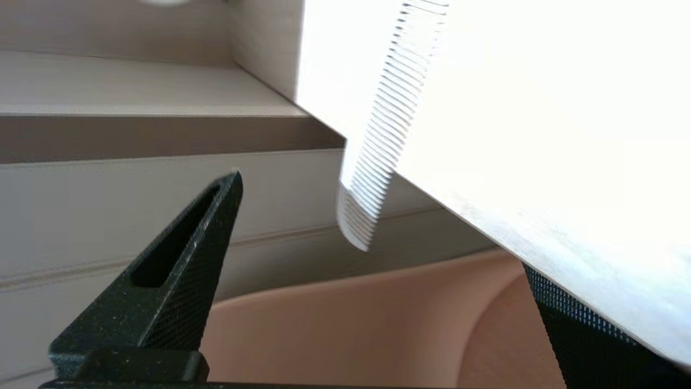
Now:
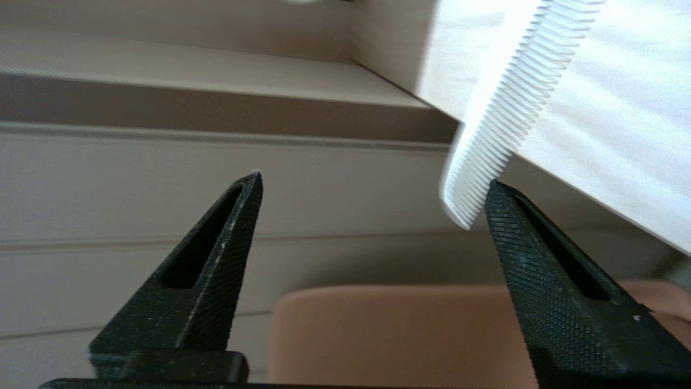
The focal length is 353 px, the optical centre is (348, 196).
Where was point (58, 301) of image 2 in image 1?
out of view
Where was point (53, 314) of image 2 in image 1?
out of view
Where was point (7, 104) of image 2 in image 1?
out of view
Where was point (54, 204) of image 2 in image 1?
out of view
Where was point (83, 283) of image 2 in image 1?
out of view
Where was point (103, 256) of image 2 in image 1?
out of view
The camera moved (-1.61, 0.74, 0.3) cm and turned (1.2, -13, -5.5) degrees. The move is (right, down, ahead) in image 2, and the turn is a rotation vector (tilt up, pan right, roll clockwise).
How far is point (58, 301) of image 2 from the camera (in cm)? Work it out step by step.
Match in image 1: out of view, so can't triangulate
Estimated depth ≈ 36.4 cm
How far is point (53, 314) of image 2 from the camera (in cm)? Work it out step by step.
Match in image 1: out of view, so can't triangulate
Estimated depth ≈ 37.0 cm
